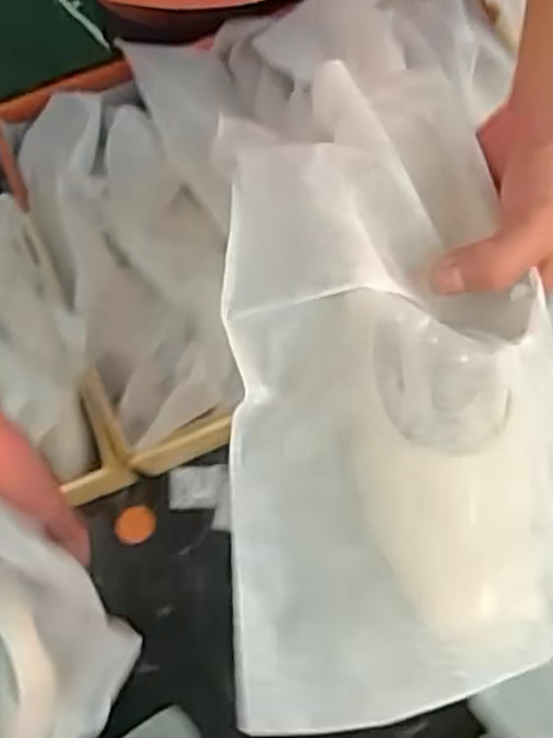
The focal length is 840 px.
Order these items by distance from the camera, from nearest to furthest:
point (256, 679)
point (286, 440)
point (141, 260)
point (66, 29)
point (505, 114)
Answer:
point (256, 679) < point (286, 440) < point (505, 114) < point (141, 260) < point (66, 29)

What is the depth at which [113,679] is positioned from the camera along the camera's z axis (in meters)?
0.43

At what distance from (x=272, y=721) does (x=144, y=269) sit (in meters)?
0.33

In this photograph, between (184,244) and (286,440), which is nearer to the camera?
(286,440)

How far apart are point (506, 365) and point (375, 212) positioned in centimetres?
9.1

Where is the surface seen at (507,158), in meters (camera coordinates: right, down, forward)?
(0.110, -0.100, 0.394)

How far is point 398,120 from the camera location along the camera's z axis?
41.3 centimetres

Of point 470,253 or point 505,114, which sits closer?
point 470,253

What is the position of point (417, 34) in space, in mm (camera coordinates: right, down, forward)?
(103, -245, 609)

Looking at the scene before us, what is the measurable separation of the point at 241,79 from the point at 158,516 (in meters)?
0.33

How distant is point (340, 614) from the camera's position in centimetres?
34.5

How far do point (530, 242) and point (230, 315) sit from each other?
13.8 cm

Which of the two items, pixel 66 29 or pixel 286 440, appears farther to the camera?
pixel 66 29

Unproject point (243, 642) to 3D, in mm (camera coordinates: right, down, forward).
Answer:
(-13, 110, 343)

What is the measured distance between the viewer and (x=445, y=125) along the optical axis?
1.342 ft

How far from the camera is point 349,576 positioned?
0.35 metres

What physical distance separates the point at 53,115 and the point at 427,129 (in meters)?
0.30

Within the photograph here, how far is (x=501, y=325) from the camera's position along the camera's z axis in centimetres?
38.3

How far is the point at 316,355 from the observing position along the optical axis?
1.233ft

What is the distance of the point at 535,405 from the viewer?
14.65 inches

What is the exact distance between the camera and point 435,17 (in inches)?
23.94

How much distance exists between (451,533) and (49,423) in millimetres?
316

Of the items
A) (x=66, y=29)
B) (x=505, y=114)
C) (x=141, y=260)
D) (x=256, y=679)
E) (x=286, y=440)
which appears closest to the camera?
(x=256, y=679)
